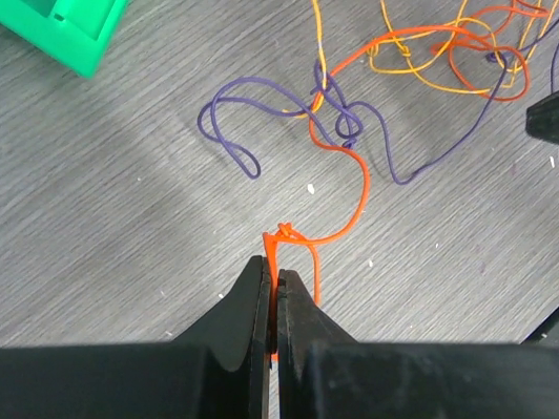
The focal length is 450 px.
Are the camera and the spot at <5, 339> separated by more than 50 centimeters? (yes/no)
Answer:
no
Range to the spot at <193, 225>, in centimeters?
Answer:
Maybe 24.9 centimeters.
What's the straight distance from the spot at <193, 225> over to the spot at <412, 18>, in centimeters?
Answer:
The distance is about 18.3 centimeters.
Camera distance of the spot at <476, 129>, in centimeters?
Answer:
30.0 centimeters from the camera.
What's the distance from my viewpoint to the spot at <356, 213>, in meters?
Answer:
Roughly 0.277 meters.
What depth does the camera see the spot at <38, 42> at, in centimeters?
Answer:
The depth is 17.5 centimeters.
